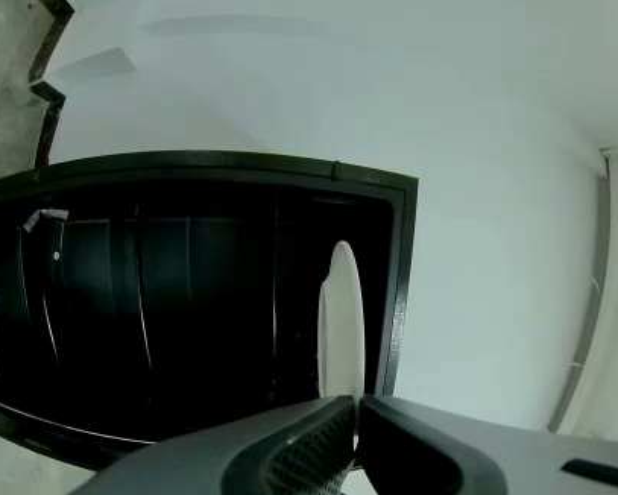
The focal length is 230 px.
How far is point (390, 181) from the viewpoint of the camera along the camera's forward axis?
27.7 cm

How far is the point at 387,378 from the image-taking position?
0.922ft

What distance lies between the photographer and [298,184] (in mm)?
266

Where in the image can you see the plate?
[342, 318]

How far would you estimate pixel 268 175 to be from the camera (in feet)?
0.857

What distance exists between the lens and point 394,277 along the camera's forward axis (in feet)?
0.920

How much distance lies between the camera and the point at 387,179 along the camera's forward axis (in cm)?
27.6

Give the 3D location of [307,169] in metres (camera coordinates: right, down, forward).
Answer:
(-0.003, -0.090, 0.265)

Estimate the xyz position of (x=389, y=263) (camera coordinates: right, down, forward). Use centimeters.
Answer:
(10.2, 1.9, 28.0)

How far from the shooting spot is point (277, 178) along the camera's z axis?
0.263 m

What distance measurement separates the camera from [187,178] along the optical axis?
253mm
